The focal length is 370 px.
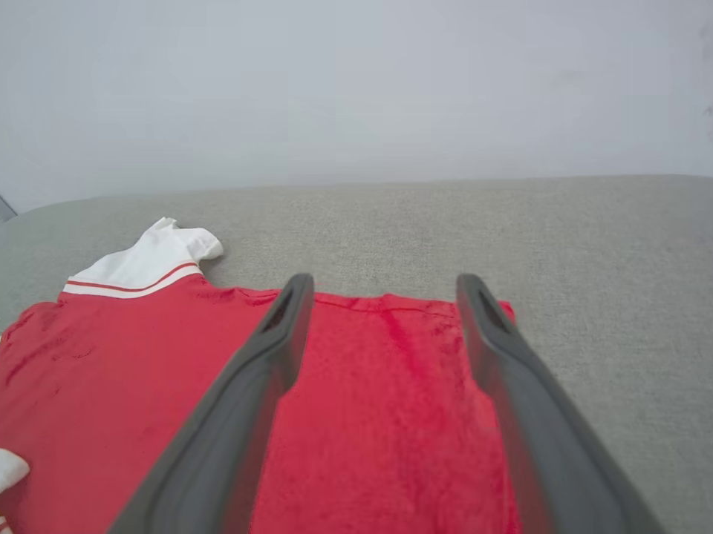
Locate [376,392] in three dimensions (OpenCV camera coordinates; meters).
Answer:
(0.013, 0.082, 0.239)

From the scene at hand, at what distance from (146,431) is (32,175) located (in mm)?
904

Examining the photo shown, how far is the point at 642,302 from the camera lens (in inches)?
10.03

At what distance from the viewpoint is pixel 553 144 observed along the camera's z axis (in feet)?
1.74

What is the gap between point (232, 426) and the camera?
2.63 inches

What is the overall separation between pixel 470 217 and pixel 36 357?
0.41m

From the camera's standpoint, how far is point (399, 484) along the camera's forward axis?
201 millimetres

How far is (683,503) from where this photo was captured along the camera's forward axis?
168mm

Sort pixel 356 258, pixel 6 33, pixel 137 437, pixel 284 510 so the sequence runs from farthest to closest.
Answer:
pixel 6 33
pixel 356 258
pixel 137 437
pixel 284 510

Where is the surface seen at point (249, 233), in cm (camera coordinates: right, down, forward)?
(-11.8, -3.7, 41.4)

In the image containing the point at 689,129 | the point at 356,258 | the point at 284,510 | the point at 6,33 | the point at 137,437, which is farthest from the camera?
the point at 6,33

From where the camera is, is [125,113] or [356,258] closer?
[356,258]

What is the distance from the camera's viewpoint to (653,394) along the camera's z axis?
0.21 meters

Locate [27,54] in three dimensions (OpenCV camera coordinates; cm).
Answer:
(-57.5, -37.2, 64.2)

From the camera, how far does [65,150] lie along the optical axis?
2.542ft

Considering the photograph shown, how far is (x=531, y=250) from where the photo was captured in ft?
1.03

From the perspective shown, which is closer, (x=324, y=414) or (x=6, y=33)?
(x=324, y=414)

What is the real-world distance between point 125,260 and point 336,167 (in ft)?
1.19

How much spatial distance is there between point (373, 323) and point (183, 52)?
555mm

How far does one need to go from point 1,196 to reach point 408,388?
3.895 ft

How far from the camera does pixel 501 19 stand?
0.45m

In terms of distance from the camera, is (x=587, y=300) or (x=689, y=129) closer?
(x=587, y=300)

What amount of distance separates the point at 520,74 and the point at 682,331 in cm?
39.9
